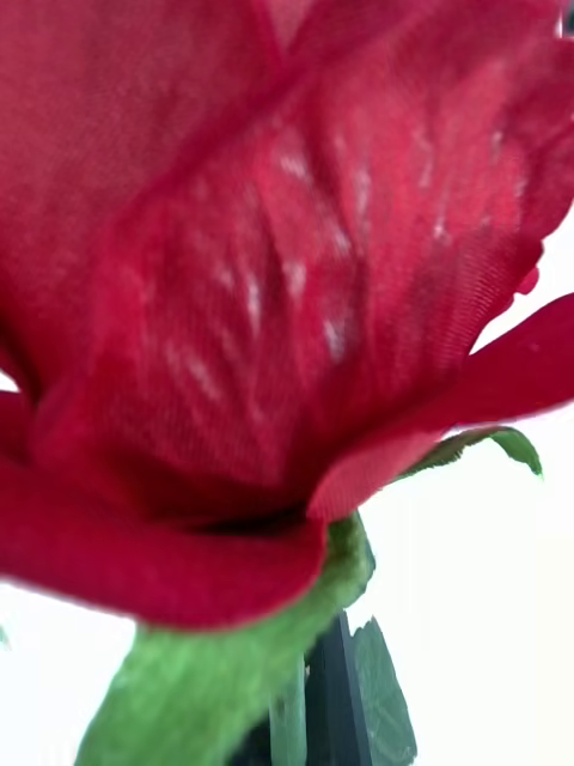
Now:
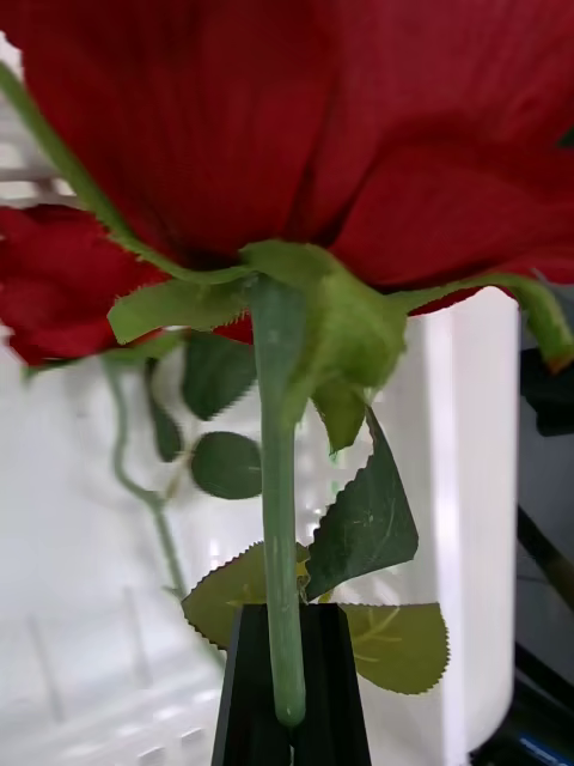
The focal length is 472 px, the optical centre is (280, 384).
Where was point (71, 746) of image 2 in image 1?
out of view
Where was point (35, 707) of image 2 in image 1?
out of view
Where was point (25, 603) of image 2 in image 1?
out of view
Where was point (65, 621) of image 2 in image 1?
out of view
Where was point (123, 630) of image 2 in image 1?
out of view
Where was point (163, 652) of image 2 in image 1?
out of view
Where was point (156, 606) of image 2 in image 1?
out of view
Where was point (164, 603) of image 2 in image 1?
out of view
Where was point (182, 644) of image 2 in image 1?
out of view
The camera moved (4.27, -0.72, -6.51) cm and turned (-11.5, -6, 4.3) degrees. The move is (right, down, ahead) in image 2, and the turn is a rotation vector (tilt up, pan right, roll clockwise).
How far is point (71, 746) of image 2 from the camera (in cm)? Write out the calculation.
In image 1: out of view, so can't triangulate
Estimated depth ≈ 27.6 cm
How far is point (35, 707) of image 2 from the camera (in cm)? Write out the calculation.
In image 1: out of view, so can't triangulate
Estimated depth ≈ 26.4 cm
